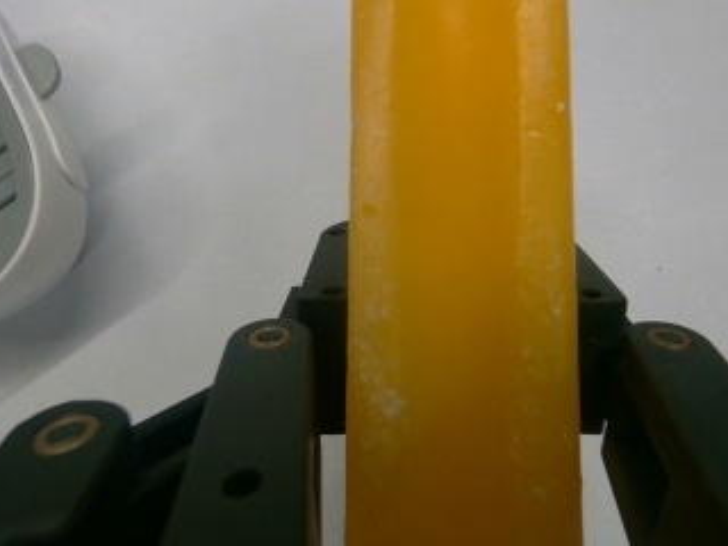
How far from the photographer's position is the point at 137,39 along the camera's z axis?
22.1cm

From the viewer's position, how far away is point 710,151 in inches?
8.21

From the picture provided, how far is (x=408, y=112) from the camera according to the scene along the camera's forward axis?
72 millimetres

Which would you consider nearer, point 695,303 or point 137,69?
point 695,303

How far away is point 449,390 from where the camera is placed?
0.07 m

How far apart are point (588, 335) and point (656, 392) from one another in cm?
1.8

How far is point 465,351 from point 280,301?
0.14 m

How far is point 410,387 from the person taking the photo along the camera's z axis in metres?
0.07

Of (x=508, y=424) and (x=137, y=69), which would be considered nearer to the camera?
(x=508, y=424)

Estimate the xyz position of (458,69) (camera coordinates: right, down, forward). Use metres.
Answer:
(0.014, -0.030, 0.071)

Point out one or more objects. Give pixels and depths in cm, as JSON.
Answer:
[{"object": "block", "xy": [458, 205], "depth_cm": 7.0}]

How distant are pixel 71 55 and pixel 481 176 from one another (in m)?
0.22

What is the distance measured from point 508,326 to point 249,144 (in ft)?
0.56

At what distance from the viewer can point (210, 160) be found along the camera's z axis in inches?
8.23

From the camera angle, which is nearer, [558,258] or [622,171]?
[558,258]

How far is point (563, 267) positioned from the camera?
0.07 metres

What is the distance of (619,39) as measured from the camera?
219 mm

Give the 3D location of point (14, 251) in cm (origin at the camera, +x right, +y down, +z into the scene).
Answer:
(-9.9, -0.6, 14.8)
